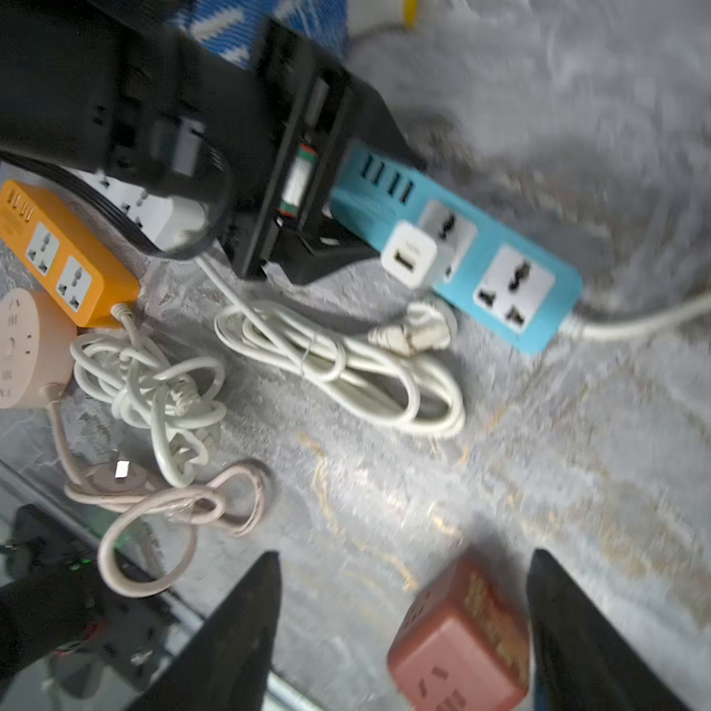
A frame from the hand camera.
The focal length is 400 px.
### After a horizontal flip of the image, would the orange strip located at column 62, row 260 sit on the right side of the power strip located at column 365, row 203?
yes

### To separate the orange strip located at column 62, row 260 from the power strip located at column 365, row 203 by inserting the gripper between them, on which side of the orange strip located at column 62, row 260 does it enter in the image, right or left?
right

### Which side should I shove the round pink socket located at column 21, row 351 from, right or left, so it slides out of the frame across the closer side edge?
right

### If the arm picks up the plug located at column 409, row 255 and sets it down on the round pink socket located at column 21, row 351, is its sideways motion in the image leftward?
yes

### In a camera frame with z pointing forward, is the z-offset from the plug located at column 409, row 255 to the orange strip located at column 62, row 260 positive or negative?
positive

